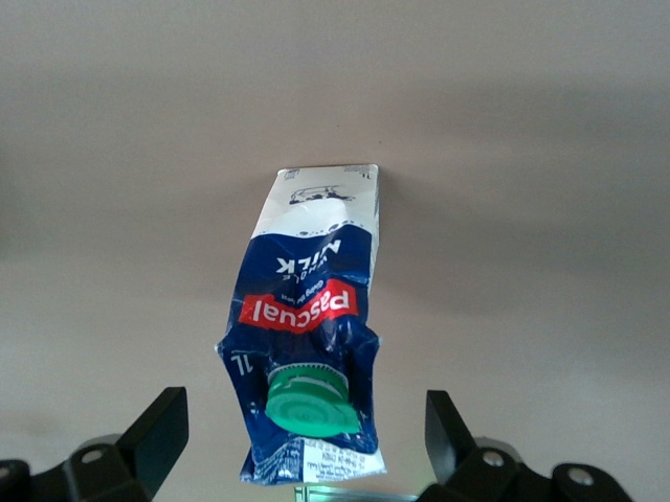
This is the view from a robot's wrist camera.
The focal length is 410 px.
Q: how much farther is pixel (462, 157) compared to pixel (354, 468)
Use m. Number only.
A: 0.13
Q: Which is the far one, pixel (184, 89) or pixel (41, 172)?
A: pixel (41, 172)
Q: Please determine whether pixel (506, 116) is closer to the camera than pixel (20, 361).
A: Yes
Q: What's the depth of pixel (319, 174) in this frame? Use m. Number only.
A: 0.28
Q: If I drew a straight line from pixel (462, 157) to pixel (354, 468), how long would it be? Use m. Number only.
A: 0.22
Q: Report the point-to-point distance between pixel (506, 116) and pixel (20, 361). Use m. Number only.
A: 0.54
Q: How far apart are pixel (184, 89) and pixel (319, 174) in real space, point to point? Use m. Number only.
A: 0.11
